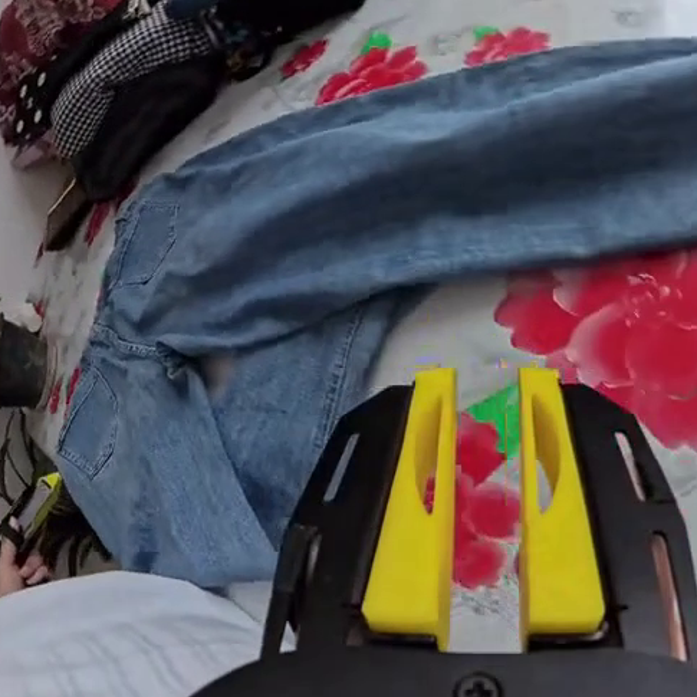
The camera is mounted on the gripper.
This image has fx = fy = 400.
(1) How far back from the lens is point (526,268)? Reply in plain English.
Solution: 328 millimeters from the camera.
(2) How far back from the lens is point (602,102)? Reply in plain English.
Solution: 271 millimeters from the camera.
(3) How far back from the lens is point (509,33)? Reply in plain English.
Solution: 426 millimeters from the camera.
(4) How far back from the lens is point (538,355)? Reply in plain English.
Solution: 314 millimeters from the camera.
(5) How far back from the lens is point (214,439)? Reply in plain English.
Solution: 511 millimeters from the camera.
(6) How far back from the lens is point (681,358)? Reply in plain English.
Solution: 240 millimeters from the camera.
